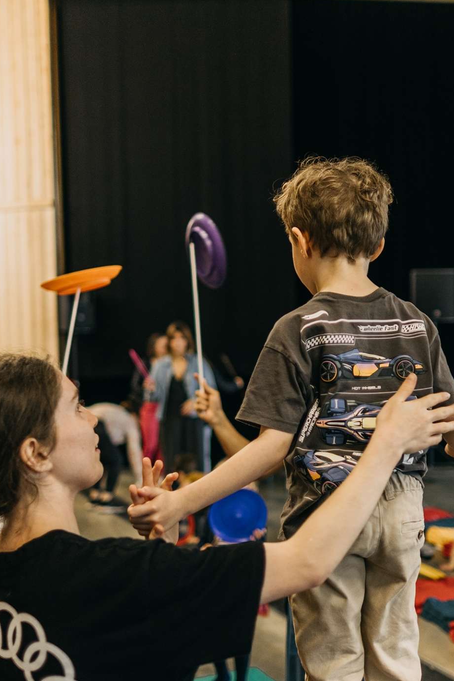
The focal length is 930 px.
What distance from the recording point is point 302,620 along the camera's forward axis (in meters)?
1.80

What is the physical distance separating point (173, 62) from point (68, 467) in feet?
31.0

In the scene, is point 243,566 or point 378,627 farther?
point 378,627

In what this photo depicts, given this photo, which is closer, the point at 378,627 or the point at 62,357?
the point at 378,627

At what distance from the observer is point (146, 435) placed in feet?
29.6

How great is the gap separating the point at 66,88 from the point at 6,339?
110 inches

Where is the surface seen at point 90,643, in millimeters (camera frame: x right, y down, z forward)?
(-175, 392, 1193)

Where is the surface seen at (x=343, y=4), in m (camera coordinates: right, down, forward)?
(1.39, -3.98, 11.14)

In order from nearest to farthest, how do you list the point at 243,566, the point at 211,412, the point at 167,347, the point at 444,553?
the point at 243,566 < the point at 211,412 < the point at 444,553 < the point at 167,347

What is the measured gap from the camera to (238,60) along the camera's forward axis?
10256 mm

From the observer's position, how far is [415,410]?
151 centimetres

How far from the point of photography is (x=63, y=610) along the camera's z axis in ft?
3.95

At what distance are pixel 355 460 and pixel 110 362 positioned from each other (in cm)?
859

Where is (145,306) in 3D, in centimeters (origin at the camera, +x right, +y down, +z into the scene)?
(-88, -36, 1017)

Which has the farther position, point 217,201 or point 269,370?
point 217,201

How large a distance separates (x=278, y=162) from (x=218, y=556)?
365 inches

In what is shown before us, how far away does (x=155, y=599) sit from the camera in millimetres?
1188

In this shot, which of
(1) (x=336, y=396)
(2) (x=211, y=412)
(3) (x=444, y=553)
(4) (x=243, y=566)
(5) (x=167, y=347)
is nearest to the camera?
(4) (x=243, y=566)

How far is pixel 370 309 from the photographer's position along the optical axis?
185cm

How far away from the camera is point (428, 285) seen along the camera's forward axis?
11295mm

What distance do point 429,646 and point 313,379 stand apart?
4.33 metres

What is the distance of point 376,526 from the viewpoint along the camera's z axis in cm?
173

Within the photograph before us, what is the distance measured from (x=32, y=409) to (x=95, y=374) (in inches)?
353
